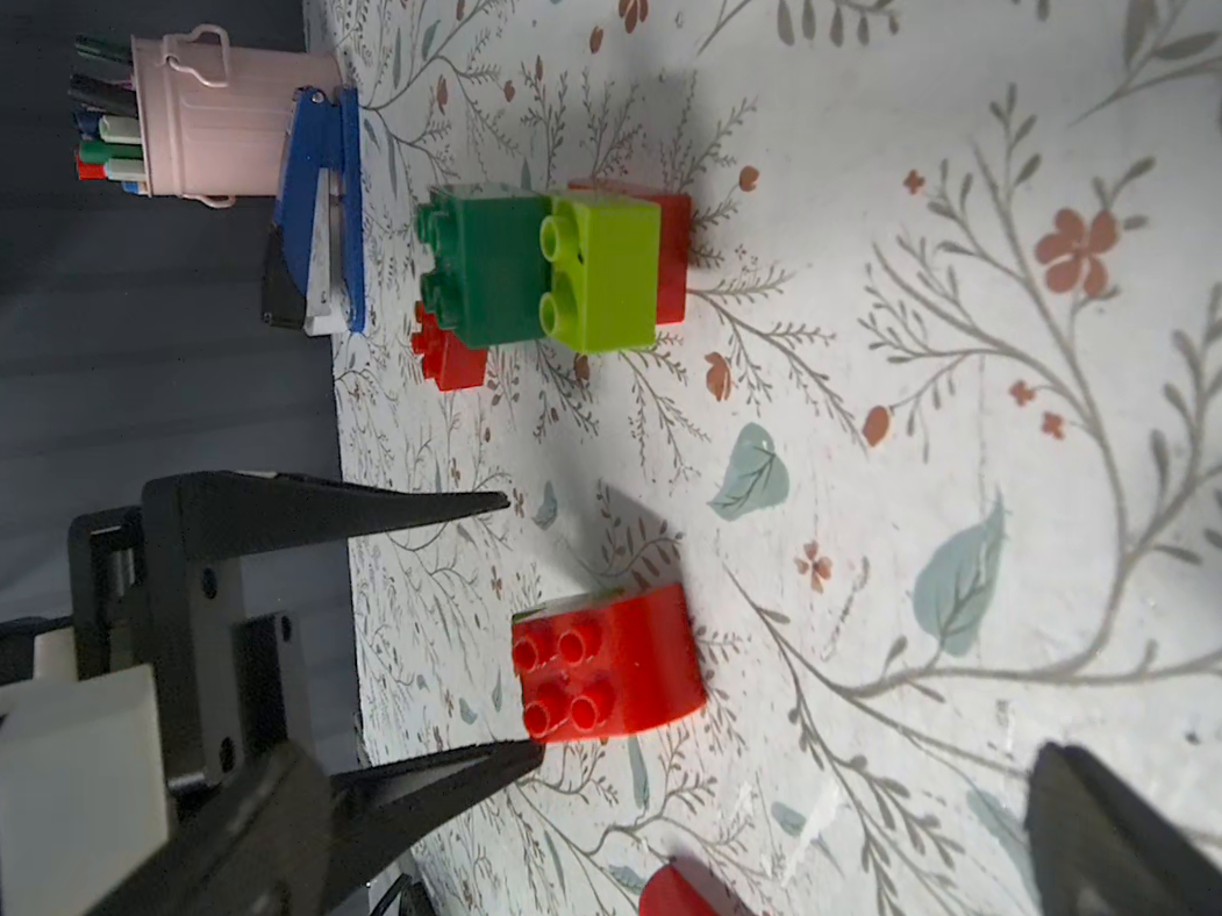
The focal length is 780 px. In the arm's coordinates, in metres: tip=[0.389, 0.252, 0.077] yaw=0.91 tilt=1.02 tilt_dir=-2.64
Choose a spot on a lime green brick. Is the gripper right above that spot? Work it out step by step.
Lime green brick: at (600, 229)
Going straight down, the gripper lands at: (1020, 642)
Error right in the image ≈ -0.081 m
Error up in the image ≈ 0.065 m
Image right, in the arm's axes = (cos(yaw), sin(yaw)) = (cos(0.91), sin(0.91)) = (0.614, 0.790)
Image up, in the arm's axes = (-sin(yaw), cos(yaw)) = (-0.790, 0.614)
Move = error right * image right + error up * image up = -0.081 * (0.614, 0.790) + 0.065 * (-0.790, 0.614) = (-0.101, -0.024) m
Goal = tip + move = (0.389, 0.252) + (-0.101, -0.024) = (0.288, 0.228) m
Length of the move = sqrt((-0.101)^2 + (-0.024)^2) = 0.104 m
Lined up (within 0.02 m)? 0.104 >= 0.02, so no
